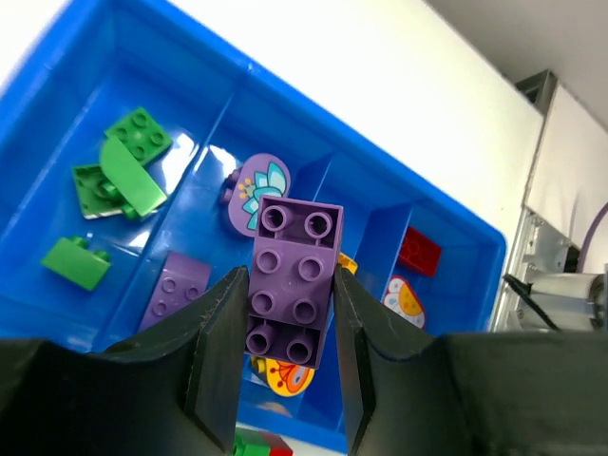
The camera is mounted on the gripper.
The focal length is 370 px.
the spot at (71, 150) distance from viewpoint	250 mm
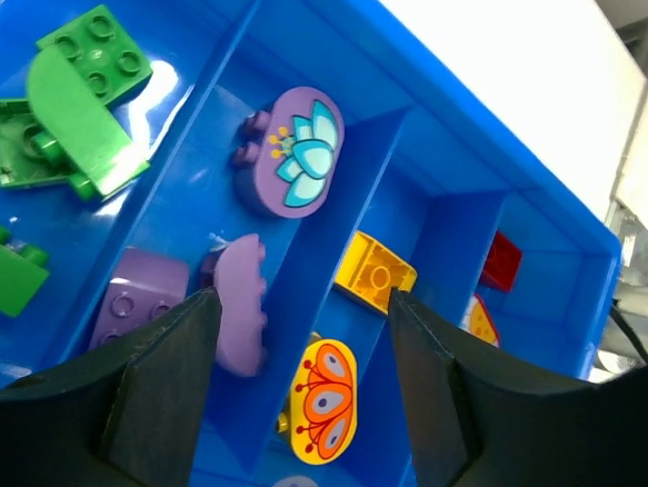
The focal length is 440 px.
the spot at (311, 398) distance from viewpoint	213 mm
